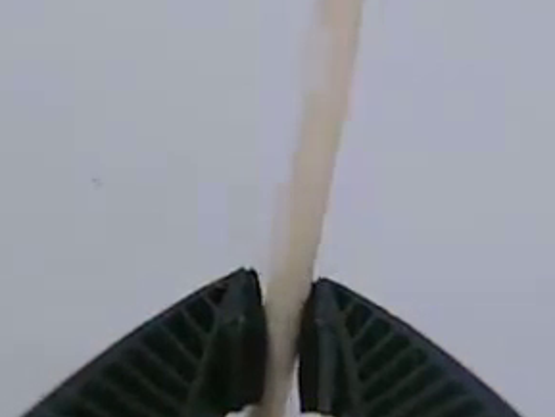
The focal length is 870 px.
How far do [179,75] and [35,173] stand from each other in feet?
0.26

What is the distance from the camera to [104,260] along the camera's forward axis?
0.42 m

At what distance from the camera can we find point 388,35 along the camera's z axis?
0.40 metres

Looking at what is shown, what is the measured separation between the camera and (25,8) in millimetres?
365

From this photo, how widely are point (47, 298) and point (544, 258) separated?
0.25 metres

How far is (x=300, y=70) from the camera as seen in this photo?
39.6 centimetres

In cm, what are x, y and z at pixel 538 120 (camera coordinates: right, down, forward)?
(13.0, -4.4, 42.8)

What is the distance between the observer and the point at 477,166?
0.43 meters

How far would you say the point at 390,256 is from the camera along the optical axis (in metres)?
0.45

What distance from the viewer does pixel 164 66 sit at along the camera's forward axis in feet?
1.26

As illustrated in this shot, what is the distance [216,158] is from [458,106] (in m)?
0.12

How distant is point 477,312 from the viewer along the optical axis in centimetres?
46.9

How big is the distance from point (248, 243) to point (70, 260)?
0.08 m

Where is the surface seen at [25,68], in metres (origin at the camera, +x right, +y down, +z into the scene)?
(-0.108, -0.060, 0.376)

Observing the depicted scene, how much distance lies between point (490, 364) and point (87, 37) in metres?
0.28

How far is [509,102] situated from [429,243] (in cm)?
8.2

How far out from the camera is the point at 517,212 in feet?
1.47

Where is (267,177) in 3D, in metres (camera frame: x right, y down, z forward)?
(-0.005, -0.015, 0.415)
